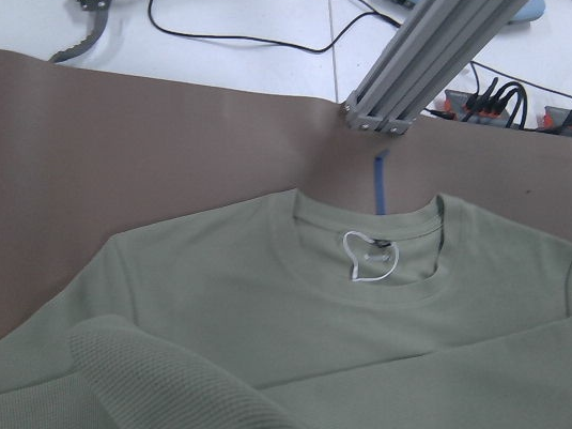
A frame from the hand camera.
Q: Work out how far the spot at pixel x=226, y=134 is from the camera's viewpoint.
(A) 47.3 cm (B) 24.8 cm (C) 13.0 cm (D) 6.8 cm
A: A
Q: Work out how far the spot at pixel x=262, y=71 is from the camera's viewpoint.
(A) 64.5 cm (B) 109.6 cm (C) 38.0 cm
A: A
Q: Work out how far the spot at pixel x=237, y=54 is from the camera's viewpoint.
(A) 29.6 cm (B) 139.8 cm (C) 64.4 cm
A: C
